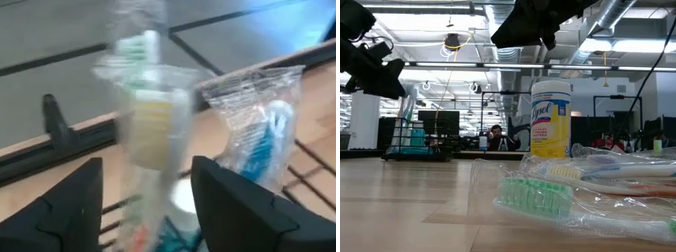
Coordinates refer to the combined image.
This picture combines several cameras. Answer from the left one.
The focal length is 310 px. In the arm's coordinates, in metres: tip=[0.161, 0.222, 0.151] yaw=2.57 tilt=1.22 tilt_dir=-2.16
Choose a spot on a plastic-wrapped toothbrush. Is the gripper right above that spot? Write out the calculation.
Plastic-wrapped toothbrush: pixel (140, 101)
Where the gripper would land: (151, 168)
Offset right in the picture ≈ -0.005 m
Offset up in the picture ≈ 0.008 m
Picture right, in the arm's axes = (cos(yaw), sin(yaw)) = (cos(2.57), sin(2.57)) = (-0.841, 0.541)
Picture up, in the arm's axes = (-sin(yaw), cos(yaw)) = (-0.541, -0.841)
Move = offset right × picture right + offset up × picture up = -0.005 × (-0.841, 0.541) + 0.008 × (-0.541, -0.841) = (0.000, -0.009) m
New position = tip + move = (0.161, 0.222) + (0.000, -0.009) = (0.161, 0.213) m
Length of the move = √(0.000² + (-0.009)²) = 0.009 m
Lined up (within 0.02 m)? 0.009 < 0.02, so yes
